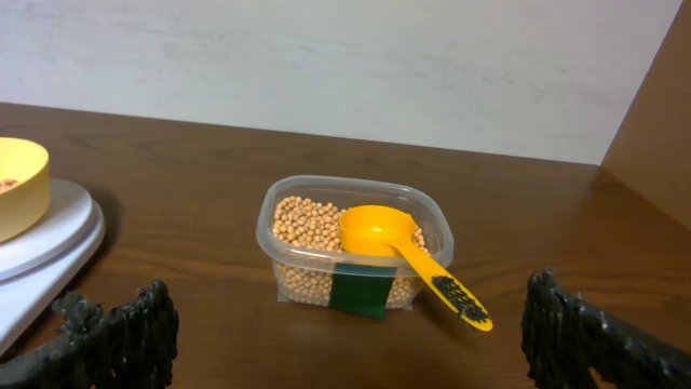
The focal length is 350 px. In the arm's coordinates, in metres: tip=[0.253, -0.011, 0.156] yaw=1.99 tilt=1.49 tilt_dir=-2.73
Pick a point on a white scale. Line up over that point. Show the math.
White scale: at (44, 255)
Spot straight below the gripper: below the picture
Gap right in the picture ≈ -0.218 m
Gap up in the picture ≈ 0.141 m
Picture right, in the arm's axes = (cos(yaw), sin(yaw)) = (cos(1.99), sin(1.99)) = (-0.407, 0.913)
Picture up, in the arm's axes = (-sin(yaw), cos(yaw)) = (-0.913, -0.407)
Move = gap right × picture right + gap up × picture up = -0.218 × (-0.407, 0.913) + 0.141 × (-0.913, -0.407) = (-0.040, -0.256) m
New position = tip + move = (0.253, -0.011) + (-0.040, -0.256) = (0.213, -0.267) m
Distance to move = √((-0.040)² + (-0.256)²) = 0.259 m
Already lined up (within 0.02 m)? 0.259 ≥ 0.02, so no
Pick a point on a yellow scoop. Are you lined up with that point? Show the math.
Yellow scoop: at (378, 227)
Spot straight below the gripper: below the picture
Gap right in the picture ≈ 0.040 m
Gap up in the picture ≈ 0.183 m
Picture right, in the arm's axes = (cos(yaw), sin(yaw)) = (cos(1.99), sin(1.99)) = (-0.407, 0.913)
Picture up, in the arm's axes = (-sin(yaw), cos(yaw)) = (-0.913, -0.407)
Move = gap right × picture right + gap up × picture up = 0.040 × (-0.407, 0.913) + 0.183 × (-0.913, -0.407) = (-0.183, -0.038) m
New position = tip + move = (0.253, -0.011) + (-0.183, -0.038) = (0.070, -0.049) m
Distance to move = √((-0.183)² + (-0.038)²) = 0.187 m
Lined up (within 0.02 m)? 0.187 ≥ 0.02, so no
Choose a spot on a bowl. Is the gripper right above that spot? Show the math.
Bowl: at (25, 200)
Spot straight below the gripper: below the picture
Gap right in the picture ≈ -0.230 m
Gap up in the picture ≈ 0.156 m
Picture right, in the arm's axes = (cos(yaw), sin(yaw)) = (cos(1.99), sin(1.99)) = (-0.407, 0.913)
Picture up, in the arm's axes = (-sin(yaw), cos(yaw)) = (-0.913, -0.407)
Move = gap right × picture right + gap up × picture up = -0.230 × (-0.407, 0.913) + 0.156 × (-0.913, -0.407) = (-0.049, -0.273) m
New position = tip + move = (0.253, -0.011) + (-0.049, -0.273) = (0.204, -0.284) m
Distance to move = √((-0.049)² + (-0.273)²) = 0.277 m
Lined up (within 0.02 m)? 0.277 ≥ 0.02, so no
